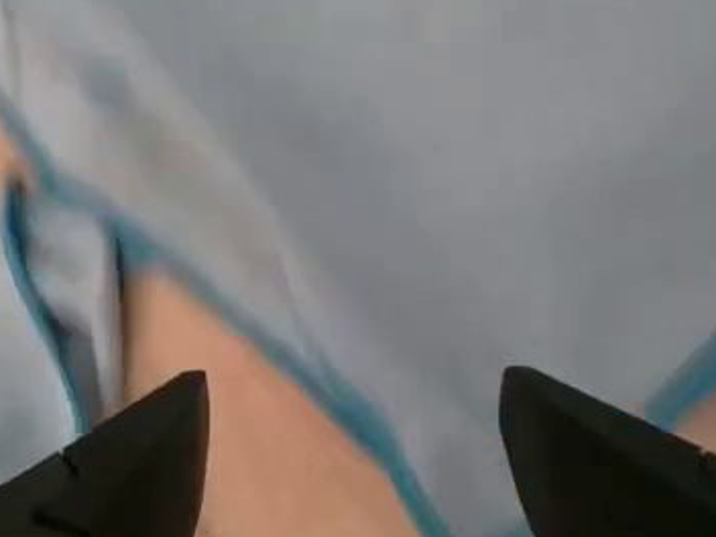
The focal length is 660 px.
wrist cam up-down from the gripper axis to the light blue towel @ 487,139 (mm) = up by 35
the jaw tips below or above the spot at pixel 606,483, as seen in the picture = above
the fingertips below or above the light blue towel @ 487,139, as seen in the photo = below
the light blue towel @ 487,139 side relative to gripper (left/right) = right
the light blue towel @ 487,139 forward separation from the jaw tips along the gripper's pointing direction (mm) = 45
